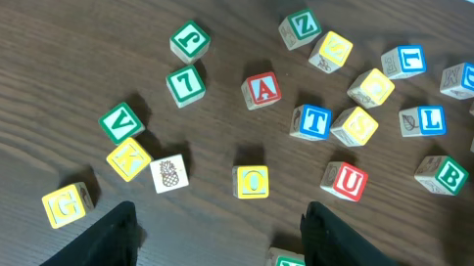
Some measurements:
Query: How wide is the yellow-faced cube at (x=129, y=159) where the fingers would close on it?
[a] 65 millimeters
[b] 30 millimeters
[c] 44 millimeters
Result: b
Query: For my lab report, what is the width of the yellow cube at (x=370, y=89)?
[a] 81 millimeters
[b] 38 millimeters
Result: b
